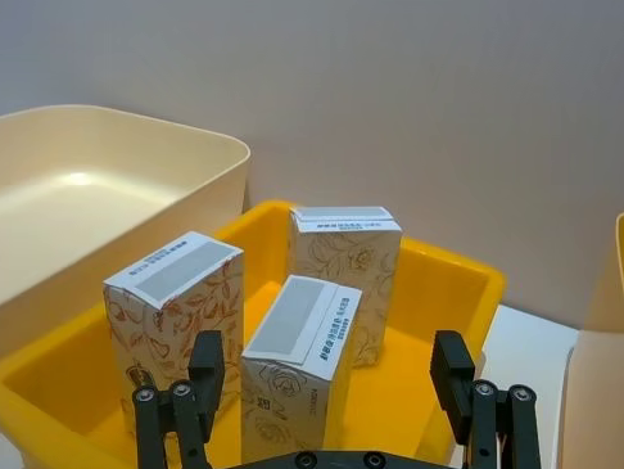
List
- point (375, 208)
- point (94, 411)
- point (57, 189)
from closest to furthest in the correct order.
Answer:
point (94, 411)
point (375, 208)
point (57, 189)

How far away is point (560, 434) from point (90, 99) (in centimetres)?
53.9

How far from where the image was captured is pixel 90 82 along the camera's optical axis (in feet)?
1.782

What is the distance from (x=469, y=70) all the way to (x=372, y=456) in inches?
12.44

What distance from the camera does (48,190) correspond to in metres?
0.520

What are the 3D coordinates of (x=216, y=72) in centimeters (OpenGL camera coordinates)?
(-8.8, 14.8, -46.4)

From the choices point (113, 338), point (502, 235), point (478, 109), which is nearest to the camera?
point (113, 338)

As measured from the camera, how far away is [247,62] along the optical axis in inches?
17.53

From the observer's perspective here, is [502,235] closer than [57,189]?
Yes

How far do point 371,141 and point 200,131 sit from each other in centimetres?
17.1

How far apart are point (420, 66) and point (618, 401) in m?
0.268

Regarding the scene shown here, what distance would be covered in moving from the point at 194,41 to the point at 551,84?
0.302m

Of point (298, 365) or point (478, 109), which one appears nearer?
point (298, 365)

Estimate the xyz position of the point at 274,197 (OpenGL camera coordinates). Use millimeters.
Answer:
(-37, 36, -491)

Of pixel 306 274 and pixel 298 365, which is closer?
pixel 298 365

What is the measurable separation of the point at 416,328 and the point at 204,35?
0.314 metres

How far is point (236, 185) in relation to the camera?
1.424ft

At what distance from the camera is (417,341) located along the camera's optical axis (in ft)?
1.178

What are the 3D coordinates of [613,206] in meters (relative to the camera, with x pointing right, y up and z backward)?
(0.213, 0.020, -0.361)

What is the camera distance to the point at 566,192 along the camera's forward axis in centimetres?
37.1

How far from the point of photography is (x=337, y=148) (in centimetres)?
43.9

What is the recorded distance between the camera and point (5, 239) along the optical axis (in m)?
0.434

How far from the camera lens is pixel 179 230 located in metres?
0.364
